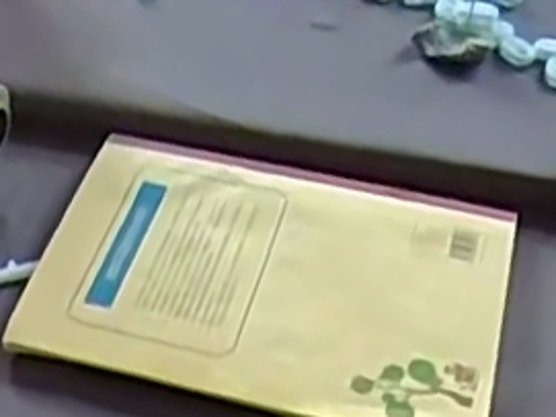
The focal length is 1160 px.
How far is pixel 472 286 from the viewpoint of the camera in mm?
540

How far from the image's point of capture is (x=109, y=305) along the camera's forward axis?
1.727 feet

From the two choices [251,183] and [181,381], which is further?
[251,183]

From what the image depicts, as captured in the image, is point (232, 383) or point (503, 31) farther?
point (503, 31)

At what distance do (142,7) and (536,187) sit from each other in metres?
0.256

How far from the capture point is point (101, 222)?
1.846ft

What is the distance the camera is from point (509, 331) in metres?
0.524

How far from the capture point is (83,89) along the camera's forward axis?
0.630 metres

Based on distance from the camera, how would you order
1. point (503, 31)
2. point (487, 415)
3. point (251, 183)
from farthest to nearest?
point (503, 31), point (251, 183), point (487, 415)

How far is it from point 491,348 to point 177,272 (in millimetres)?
144

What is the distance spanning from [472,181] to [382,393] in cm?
13.8

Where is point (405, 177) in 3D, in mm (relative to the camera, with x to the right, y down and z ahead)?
(63, -16, 588)

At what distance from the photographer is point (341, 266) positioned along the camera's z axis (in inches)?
21.76

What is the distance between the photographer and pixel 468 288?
539mm

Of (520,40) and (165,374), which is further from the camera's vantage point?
(520,40)

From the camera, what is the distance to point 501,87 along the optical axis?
25.28 inches

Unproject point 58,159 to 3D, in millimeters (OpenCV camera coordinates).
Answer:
(-117, -26, 610)

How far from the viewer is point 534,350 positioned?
0.522m

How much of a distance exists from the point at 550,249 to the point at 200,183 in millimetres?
173

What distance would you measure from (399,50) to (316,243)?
0.158 meters

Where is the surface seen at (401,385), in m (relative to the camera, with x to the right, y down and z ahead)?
(0.051, 0.074, 0.498)

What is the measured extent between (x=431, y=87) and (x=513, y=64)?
0.046 meters

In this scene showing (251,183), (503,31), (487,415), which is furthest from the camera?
(503,31)
